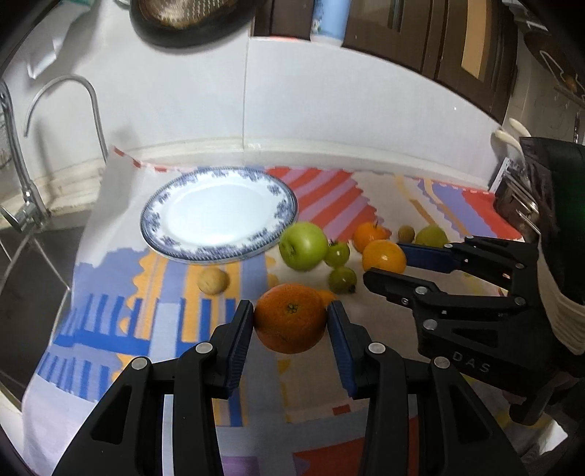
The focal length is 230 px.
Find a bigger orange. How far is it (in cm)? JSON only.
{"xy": [289, 313], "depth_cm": 11.0}
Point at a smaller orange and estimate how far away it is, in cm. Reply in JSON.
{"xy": [384, 255], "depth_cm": 15.2}
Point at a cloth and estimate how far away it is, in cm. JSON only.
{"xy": [291, 420], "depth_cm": 13.3}
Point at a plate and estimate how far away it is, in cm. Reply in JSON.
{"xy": [212, 214], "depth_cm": 29.0}
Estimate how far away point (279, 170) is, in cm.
38.5
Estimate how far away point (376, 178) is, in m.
0.411
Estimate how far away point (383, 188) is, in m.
0.398
